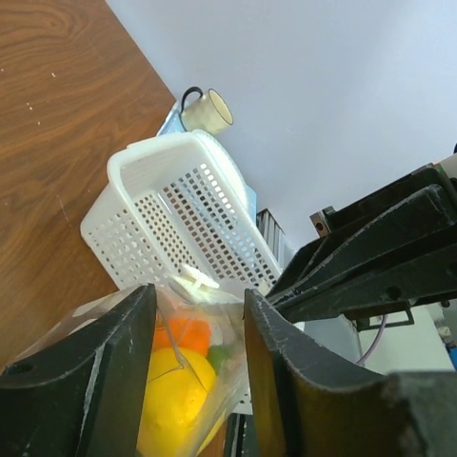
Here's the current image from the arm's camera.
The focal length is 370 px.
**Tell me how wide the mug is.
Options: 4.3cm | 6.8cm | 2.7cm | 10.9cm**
10.9cm

